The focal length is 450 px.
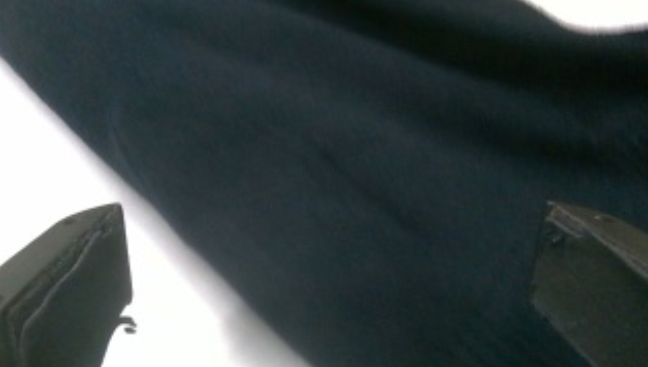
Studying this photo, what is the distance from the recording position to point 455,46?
0.695 feet

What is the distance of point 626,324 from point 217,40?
17.7 centimetres

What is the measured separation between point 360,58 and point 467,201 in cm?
7.8

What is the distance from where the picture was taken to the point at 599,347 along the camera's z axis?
81 mm

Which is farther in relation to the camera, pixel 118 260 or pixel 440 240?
pixel 440 240

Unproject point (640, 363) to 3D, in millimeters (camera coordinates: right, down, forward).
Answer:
(49, 28, 72)

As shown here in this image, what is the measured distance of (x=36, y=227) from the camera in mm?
151

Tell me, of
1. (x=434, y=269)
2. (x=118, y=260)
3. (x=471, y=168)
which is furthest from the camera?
(x=471, y=168)

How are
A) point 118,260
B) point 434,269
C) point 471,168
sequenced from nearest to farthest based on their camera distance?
point 118,260 < point 434,269 < point 471,168

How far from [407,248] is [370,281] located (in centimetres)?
1.9

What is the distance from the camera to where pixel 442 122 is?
7.47 inches

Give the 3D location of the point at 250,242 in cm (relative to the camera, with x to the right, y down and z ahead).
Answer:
(-2.5, 2.0, 14.8)

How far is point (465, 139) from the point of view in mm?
187

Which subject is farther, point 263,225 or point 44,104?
point 44,104

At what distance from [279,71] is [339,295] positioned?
0.102 m

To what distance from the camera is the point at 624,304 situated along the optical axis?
0.248ft

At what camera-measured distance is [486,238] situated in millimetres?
158

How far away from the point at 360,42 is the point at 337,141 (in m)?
0.057

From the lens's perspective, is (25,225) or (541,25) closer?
(25,225)

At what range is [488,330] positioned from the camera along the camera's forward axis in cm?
12.8

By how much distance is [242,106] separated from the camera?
0.581ft

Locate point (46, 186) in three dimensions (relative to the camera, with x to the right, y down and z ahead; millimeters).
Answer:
(-106, 1, 162)

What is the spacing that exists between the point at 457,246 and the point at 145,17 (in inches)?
6.37
